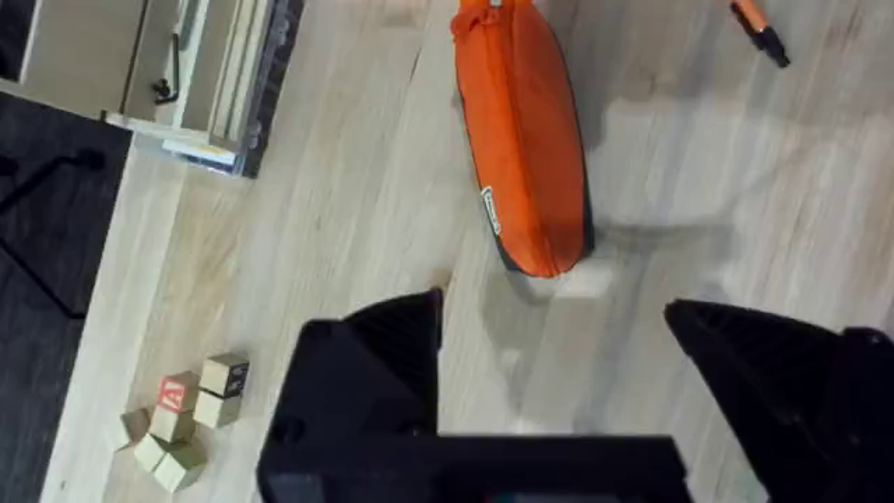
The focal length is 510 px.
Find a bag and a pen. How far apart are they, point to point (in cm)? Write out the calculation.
Bag: pixel (528, 140), depth ≈ 35.1 cm
Pen: pixel (763, 27), depth ≈ 38.4 cm
Gap across the image ≈ 20.6 cm
Depth gap = 38.4 − 35.1 = 3.3 cm
Total distance = √(gap across the image² + depth gap²) = √(20.6² + 3.3²) = 20.9 cm
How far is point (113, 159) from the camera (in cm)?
172.7
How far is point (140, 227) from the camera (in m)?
0.568
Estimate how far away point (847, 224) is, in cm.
37.0
